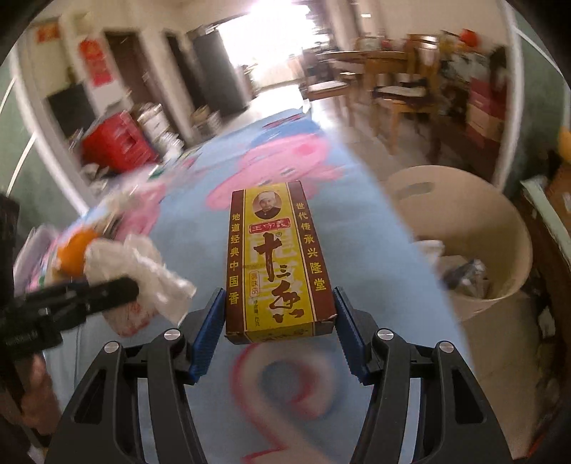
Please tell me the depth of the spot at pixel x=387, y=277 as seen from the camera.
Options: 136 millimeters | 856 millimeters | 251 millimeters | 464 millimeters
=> 136 millimeters
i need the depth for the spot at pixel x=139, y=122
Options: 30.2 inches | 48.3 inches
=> 48.3 inches
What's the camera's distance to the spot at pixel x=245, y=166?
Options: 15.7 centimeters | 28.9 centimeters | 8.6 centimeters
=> 28.9 centimeters
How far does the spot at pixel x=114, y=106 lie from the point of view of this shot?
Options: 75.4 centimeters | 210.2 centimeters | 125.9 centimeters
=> 125.9 centimeters
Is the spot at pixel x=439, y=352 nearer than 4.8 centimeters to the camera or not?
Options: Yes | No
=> No
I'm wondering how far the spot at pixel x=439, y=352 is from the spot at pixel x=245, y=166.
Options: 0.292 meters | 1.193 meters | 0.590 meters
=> 0.292 meters
